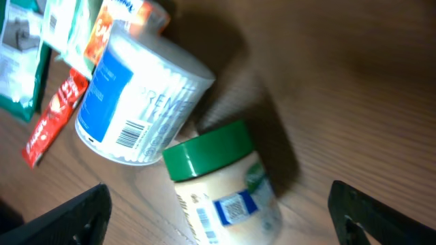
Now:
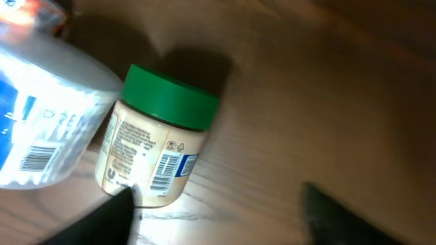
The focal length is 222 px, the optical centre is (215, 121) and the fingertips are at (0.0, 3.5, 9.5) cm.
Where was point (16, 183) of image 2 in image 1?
[111, 154]
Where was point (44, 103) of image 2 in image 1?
[142, 82]
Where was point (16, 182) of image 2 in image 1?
[111, 153]
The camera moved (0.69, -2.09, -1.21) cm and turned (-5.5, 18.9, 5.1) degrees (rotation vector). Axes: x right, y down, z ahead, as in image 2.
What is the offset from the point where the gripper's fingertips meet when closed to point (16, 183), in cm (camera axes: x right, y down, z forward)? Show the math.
Same point in image 1: (111, 154)
Lens distortion: small
Without the rotation = (111, 154) rotated by (5.5, -18.9, -5.1) degrees = (7, 153)
Disparity in y = 153 - 183 = -30 px
Pixels from centre = 153 - 121 = 32 px
Depth = (focal length * move down - pixels from centre * move ahead) / disparity = (222 * (-2.09) - 32 * (-1.21)) / (-30) = (-463.98 - (-38.72)) / (-30) = -425.26 / (-30) = 14.2 cm
Right of the camera ≈ -13.0 cm
Down from the camera ≈ 4.0 cm
From the fingertips = (right, down, depth) - fingertips = (-13.0, 4.0, 14.2) - (0.0, 3.5, 9.5) = (-13.0, 0.5, 4.7) cm
If I closed now, would that point be between the fingertips? no
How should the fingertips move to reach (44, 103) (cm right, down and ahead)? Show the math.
Same point in image 1: (142, 82)
Lens distortion: small
Without the rotation = (142, 82) rotated by (5.5, -18.9, -5.1) degrees = (39, 61)
Disparity in y = 61 - 103 = -42 px
Pixels from centre = 61 - 121 = -60 px
Depth = (focal length * move down - pixels from centre * move ahead) / disparity = (222 * (-2.09) - (-60) * (-1.21)) / (-42) = (-463.98 - 72.6) / (-42) = -536.58 / (-42) = 12.8 cm
Right of the camera = (x - centre x) * depth / focal length = (44 - 215) * 12.8 / 222 = -9.9 cm
Down from the camera = (y - centre y) * depth / focal length = (103 - 121) * 12.8 / 222 = -1.0 cm
From the fingertips = (right, down, depth) - fingertips = (-9.9, -1.0, 12.8) - (0.0, 3.5, 9.5) = (-9.9, -4.5, 3.3) cm
If I closed now, would that point be between the fingertips? no
